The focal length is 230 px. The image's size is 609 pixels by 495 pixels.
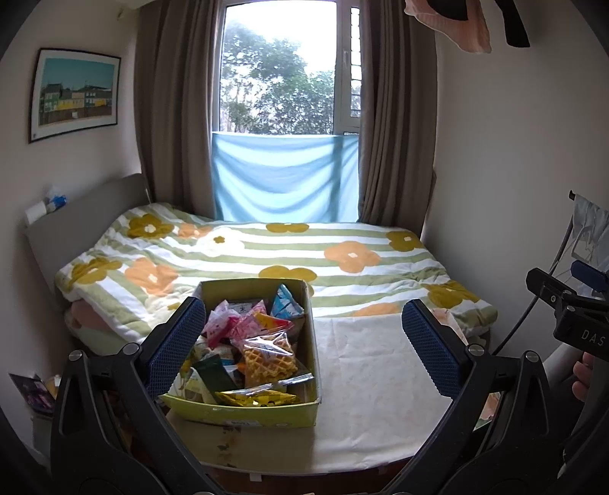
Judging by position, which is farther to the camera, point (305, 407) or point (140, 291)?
point (140, 291)

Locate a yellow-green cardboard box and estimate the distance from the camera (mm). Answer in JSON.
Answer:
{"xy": [266, 412], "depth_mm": 289}

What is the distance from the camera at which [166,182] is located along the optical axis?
1.458m

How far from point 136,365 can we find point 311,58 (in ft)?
6.647

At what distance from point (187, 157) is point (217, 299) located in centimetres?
130.7

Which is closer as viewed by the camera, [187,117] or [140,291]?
[140,291]

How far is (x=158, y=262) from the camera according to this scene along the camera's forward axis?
0.994 m

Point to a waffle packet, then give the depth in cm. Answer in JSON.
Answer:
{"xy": [270, 358], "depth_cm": 37.1}

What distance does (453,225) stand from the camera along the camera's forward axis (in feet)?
4.127

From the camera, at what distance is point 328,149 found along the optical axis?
156.3cm

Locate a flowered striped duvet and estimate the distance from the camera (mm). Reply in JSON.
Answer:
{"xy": [289, 255], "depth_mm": 1240}

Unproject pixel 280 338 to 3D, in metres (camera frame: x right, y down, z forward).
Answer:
(-0.047, 0.187, 0.412)

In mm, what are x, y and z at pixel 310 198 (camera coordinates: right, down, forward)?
(32, -296, 1678)

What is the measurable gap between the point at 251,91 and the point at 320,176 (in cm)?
87.1

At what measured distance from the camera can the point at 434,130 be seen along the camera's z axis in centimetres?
143.9

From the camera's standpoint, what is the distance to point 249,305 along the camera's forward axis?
529 mm

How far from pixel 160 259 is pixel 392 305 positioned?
111.0cm

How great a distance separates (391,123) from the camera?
146.7 cm

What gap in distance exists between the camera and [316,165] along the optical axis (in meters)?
1.596

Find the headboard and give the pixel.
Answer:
(83, 213)

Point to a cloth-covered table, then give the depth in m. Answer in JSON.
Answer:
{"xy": [373, 399], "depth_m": 0.383}

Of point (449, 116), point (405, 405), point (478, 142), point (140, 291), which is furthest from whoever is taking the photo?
point (449, 116)

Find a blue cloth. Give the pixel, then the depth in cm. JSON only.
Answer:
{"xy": [286, 178], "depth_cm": 162.2}
